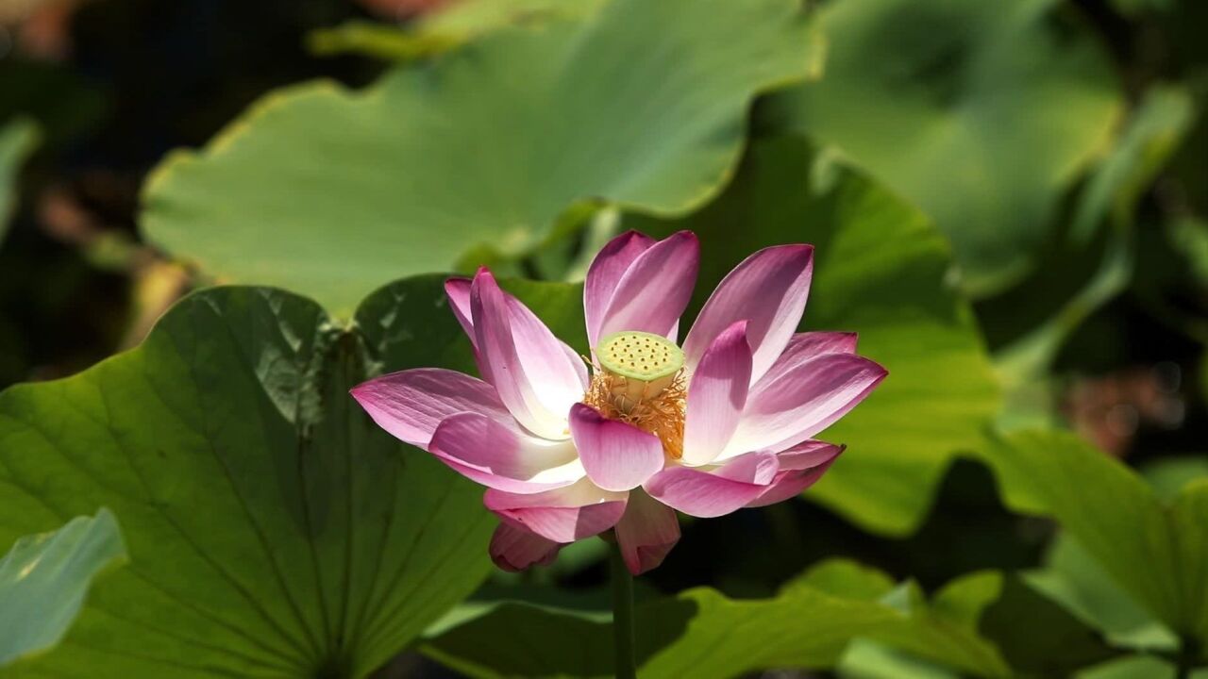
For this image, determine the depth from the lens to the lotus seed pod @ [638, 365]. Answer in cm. 76.3
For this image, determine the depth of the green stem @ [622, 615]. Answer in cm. 77.4
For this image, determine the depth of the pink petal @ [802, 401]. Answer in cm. 74.7
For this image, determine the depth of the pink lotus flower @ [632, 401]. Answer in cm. 77.8
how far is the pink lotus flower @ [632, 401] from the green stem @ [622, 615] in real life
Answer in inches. 3.2
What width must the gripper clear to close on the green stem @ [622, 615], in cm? 0.7
